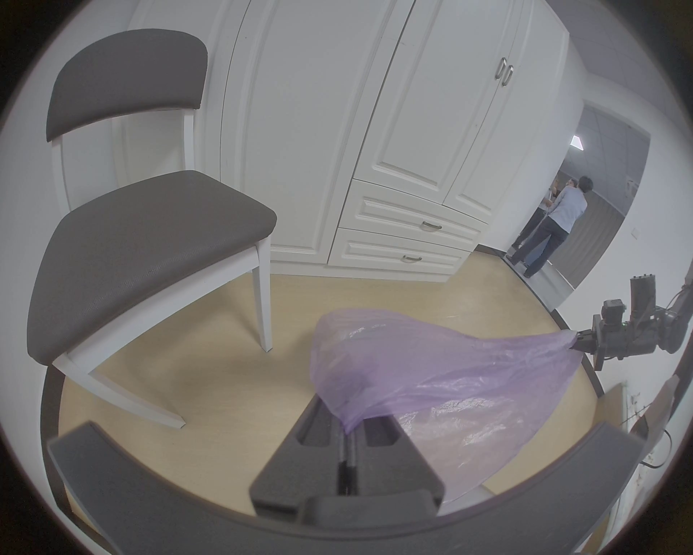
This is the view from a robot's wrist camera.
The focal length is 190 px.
Looking at this photo, what's the depth of the point at 238,159? Around 43.0cm
Looking at this photo, what's the depth of the point at 503,188? Around 67.1cm
Looking at this photo, what's the depth of the point at 415,115? Around 43.3cm
Looking at this photo, what's the depth of the point at 373,225? Around 69.9cm
Looking at this photo, what's the depth of the point at 312,152? Around 47.1cm
Looking at this photo, what's the depth of the point at 305,367? Around 53.1cm
Tell me the distance from the camera to the point at 469,274. Around 134.2cm
